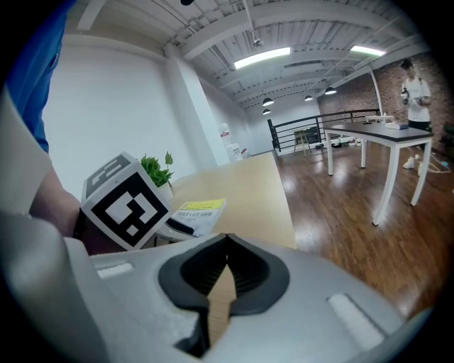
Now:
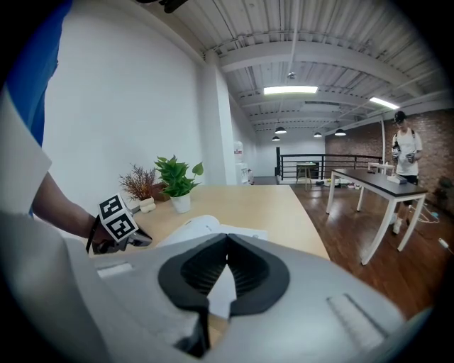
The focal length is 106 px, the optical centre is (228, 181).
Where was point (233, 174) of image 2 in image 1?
[225, 157]
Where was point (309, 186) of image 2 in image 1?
[308, 151]
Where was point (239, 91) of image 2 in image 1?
[212, 73]
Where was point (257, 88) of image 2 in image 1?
[230, 65]
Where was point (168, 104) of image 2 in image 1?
[138, 109]
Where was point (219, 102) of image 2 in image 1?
[189, 90]
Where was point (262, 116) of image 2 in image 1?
[245, 92]
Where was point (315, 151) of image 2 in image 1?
[308, 115]
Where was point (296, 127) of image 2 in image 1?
[284, 95]
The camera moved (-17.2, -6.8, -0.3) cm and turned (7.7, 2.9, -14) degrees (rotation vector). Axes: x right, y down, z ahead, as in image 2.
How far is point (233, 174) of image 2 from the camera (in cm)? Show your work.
Same point in image 1: (225, 157)
Lens distortion: small
Corrected for the turn = (225, 157) rotated by (-7.7, -2.9, 14) degrees = (224, 171)
Parallax in x = 224 − 233 = -9 px, too small to triangulate
Depth by eye ≈ 186.7 cm
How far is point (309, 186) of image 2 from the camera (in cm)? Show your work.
Same point in image 1: (308, 151)
Lens distortion: too large to triangulate
Depth by eye ≈ 282.7 cm
